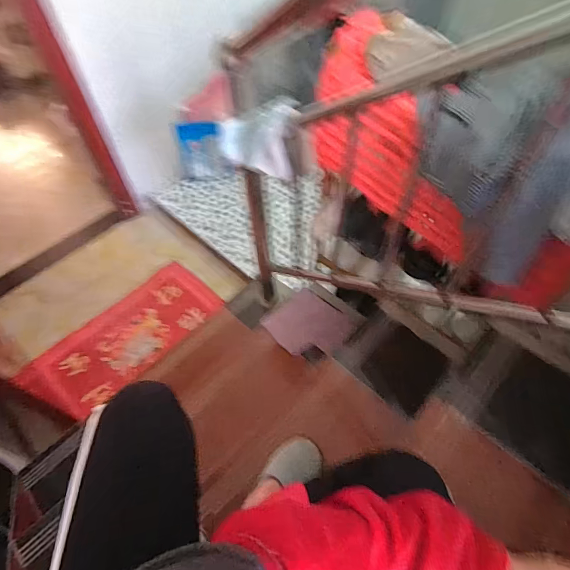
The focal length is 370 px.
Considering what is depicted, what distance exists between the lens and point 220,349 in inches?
47.05

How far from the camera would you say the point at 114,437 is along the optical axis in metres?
1.033

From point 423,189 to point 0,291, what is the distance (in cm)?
177.7

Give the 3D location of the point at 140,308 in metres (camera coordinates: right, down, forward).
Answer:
(-0.653, 0.105, 1.687)

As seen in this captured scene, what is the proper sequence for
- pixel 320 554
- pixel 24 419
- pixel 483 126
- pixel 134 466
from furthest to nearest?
pixel 24 419
pixel 134 466
pixel 483 126
pixel 320 554

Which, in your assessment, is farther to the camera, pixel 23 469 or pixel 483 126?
pixel 23 469

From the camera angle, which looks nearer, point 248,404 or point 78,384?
point 248,404

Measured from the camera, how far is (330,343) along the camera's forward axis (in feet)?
3.568

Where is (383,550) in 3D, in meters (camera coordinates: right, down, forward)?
(0.076, 0.204, 0.287)

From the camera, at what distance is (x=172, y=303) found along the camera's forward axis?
5.562 feet

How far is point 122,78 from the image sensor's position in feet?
5.441

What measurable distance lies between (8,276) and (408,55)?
5.894 ft

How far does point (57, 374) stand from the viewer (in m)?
1.491

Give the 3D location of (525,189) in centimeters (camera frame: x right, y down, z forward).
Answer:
(37.2, -14.8, 58.0)

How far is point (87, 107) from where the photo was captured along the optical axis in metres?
1.602

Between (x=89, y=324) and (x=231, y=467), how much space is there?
1122 mm

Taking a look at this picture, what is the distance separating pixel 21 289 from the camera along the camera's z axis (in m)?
1.691

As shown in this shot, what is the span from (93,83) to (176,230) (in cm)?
71.0

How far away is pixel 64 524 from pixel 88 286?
1515 mm

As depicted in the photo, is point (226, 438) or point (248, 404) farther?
point (248, 404)

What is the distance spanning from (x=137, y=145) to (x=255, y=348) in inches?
50.44

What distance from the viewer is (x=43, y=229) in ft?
6.273

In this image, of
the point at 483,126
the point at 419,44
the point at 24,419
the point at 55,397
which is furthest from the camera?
the point at 55,397
